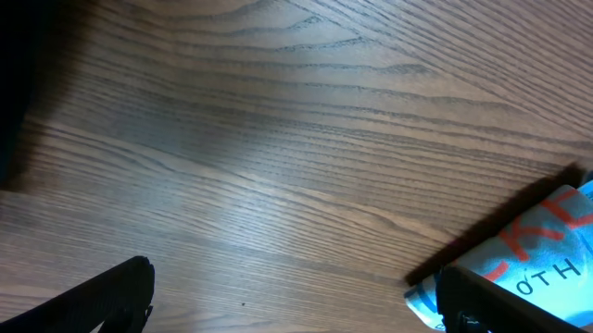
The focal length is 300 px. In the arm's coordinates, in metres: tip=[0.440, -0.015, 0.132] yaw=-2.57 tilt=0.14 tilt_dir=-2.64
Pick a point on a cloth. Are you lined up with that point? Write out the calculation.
Cloth: pixel (534, 259)
Spot straight below the gripper: (270, 128)
Error right in the image ~ 0.220 m
Error up in the image ~ -0.111 m
Image right, in the arm's axes = (cos(yaw), sin(yaw)) = (cos(-2.57), sin(-2.57)) = (-0.841, -0.541)
Image up, in the arm's axes = (-sin(yaw), cos(yaw)) = (0.541, -0.841)
Move = error right * image right + error up * image up = 0.220 * (-0.841, -0.541) + (-0.111) * (0.541, -0.841) = (-0.245, -0.026) m
New position = tip + move = (0.440, -0.015) + (-0.245, -0.026) = (0.195, -0.041) m
Length of the move = sqrt((-0.245)**2 + (-0.026)**2) = 0.246 m
Lined up (within 0.02 m)? 0.246 >= 0.02, so no
